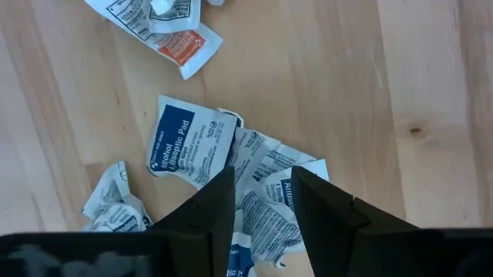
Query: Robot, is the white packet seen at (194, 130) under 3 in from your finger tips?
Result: yes
